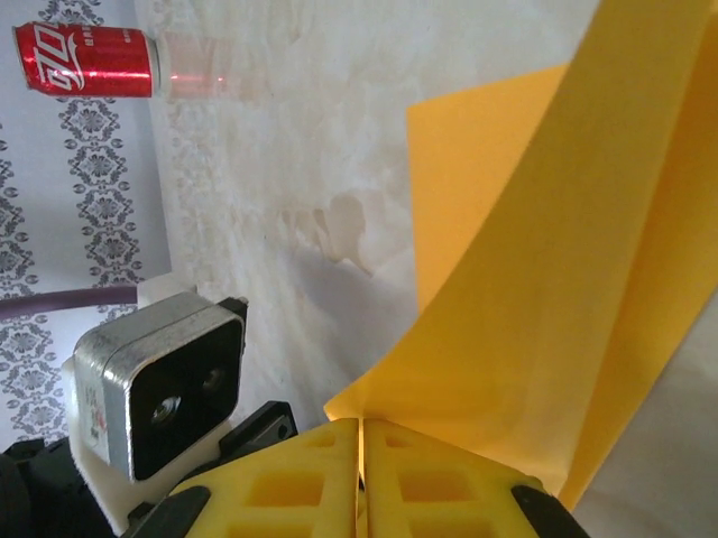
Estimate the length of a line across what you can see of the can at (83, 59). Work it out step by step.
Real span: about 6.4 cm
Opposite edges: (82, 97), (84, 25)
Apparent span = sqrt((84 - 82)^2 + (97 - 25)^2) = 72 px
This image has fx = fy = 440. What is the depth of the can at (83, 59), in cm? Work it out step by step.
Depth = focal length * real span / apparent span = 440 * 6.4 / 72 = 39.1 cm
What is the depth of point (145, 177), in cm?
63.4
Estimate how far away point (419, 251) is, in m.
0.12
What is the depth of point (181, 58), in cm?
35.1
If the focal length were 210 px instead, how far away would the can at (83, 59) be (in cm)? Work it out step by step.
Depth = focal length * real span / apparent span = 210 * 6.4 / 72 = 18.7 cm
